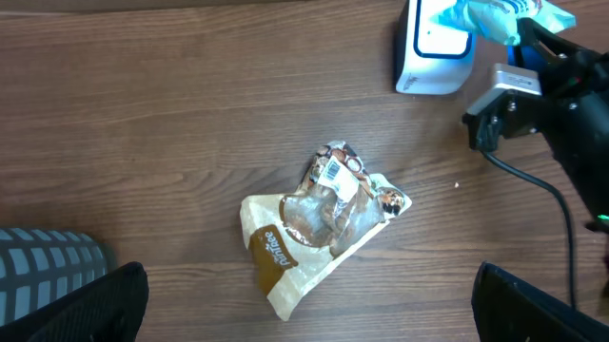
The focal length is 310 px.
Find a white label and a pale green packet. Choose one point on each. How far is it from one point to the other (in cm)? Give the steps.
White label: at (337, 179), depth ≈ 37.6 cm
Pale green packet: at (482, 17), depth ≈ 31.2 cm
Difference across the image ≈ 21.9 cm
Depth difference = 37.6 - 31.2 = 6.4 cm
Total distance = √(difference across the image² + depth difference²) = √(21.9² + 6.4²) = 22.8 cm
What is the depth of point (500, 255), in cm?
41.3
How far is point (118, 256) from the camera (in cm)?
41.2
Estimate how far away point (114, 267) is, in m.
0.41
